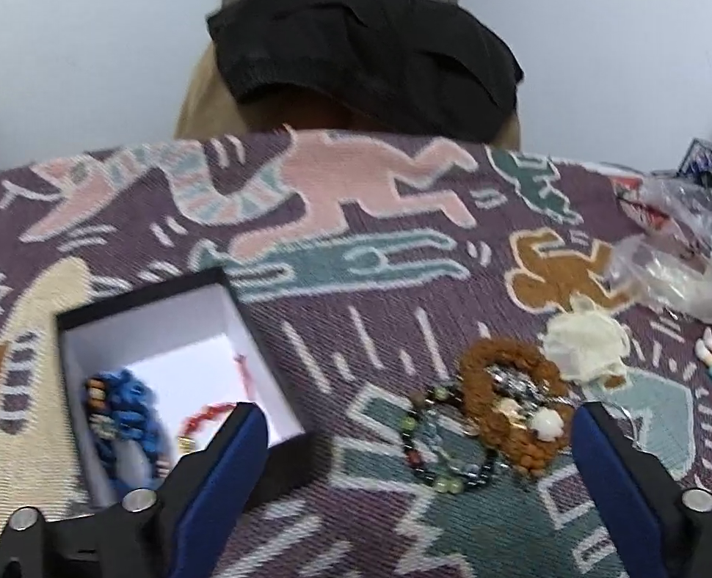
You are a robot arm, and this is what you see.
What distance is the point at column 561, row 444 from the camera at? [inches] I'd say 9.3in.
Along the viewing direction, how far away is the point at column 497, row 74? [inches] Roughly 24.1in.
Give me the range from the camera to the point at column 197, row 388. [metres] Its depth is about 0.252m.
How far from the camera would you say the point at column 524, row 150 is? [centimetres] Its depth is about 129.7cm.
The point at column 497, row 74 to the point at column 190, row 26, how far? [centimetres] roughly 120.7cm
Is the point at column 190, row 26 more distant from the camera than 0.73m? yes
